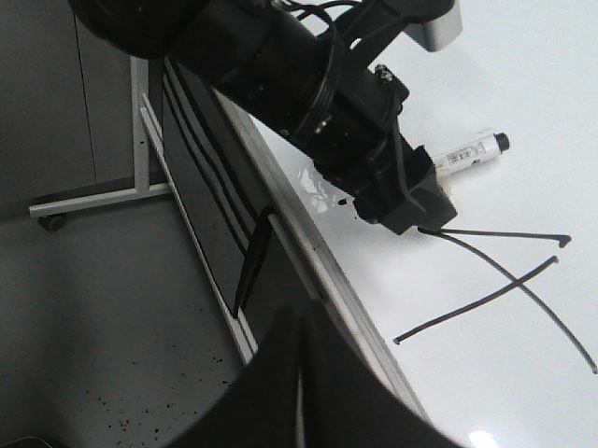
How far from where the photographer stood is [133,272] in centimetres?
129.0

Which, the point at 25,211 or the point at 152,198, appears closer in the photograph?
the point at 25,211

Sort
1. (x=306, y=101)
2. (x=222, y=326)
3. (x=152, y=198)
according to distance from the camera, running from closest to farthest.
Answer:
(x=306, y=101) → (x=222, y=326) → (x=152, y=198)

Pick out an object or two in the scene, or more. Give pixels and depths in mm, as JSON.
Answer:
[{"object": "stand leg", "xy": [94, 200], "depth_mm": 1305}]

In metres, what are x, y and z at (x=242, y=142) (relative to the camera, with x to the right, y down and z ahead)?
(-0.060, -0.071, 0.449)

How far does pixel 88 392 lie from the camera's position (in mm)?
1075

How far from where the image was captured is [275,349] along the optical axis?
88 millimetres

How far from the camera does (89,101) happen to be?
102.1 centimetres

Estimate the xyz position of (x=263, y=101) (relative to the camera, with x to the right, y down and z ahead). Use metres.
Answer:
(-0.021, -0.060, 0.243)

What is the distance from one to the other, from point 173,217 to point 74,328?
1.370ft

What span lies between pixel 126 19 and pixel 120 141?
1032mm

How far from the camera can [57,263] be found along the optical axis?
1258 millimetres

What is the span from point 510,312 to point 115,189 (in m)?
1.219

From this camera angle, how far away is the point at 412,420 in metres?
0.066

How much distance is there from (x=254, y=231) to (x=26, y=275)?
0.927 metres

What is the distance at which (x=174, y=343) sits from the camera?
47.08 inches

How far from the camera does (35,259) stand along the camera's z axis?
1.251 meters
